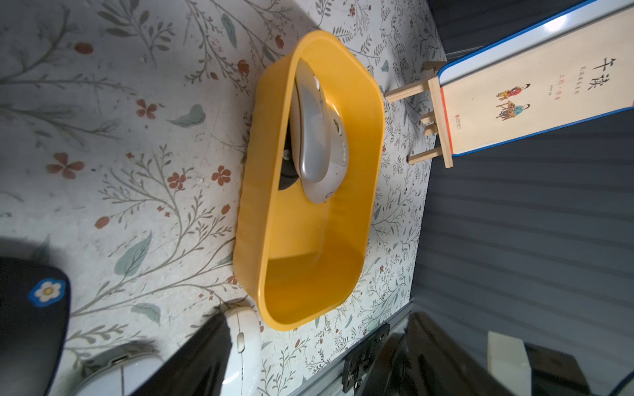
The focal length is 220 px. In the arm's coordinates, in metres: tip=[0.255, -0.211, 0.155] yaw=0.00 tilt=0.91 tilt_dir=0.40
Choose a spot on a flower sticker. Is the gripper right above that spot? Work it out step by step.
Flower sticker: pixel (53, 287)
Where the gripper would land: (188, 246)
Gap right in the image ≈ -0.072 m
Gap up in the image ≈ 0.002 m
Image right, in the arm's axes = (cos(yaw), sin(yaw)) = (cos(0.00), sin(0.00)) = (1.000, 0.000)
Image up, in the arm's axes = (-sin(yaw), cos(yaw)) = (0.000, 1.000)
Move = gap right × image right + gap up × image up = -0.072 × (1.000, 0.000) + 0.002 × (0.000, 1.000) = (-0.072, 0.002) m
New position = tip + move = (0.255, -0.211) + (-0.072, 0.002) = (0.183, -0.209) m
Length of the move = √((-0.072)² + 0.002²) = 0.072 m
Lined up (within 0.02 m)? 0.072 ≥ 0.02, so no
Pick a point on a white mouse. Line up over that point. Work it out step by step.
White mouse: pixel (241, 374)
Where the gripper would land: (188, 246)
Gap right in the image ≈ 0.025 m
Gap up in the image ≈ -0.117 m
Image right, in the arm's axes = (cos(yaw), sin(yaw)) = (cos(0.00), sin(0.00)) = (1.000, 0.000)
Image up, in the arm's axes = (-sin(yaw), cos(yaw)) = (0.000, 1.000)
Move = gap right × image right + gap up × image up = 0.025 × (1.000, 0.000) + (-0.117) × (0.000, 1.000) = (0.025, -0.117) m
New position = tip + move = (0.255, -0.211) + (0.025, -0.117) = (0.280, -0.328) m
Length of the move = √(0.025² + (-0.117)²) = 0.120 m
Already lined up (within 0.02 m)? 0.120 ≥ 0.02, so no
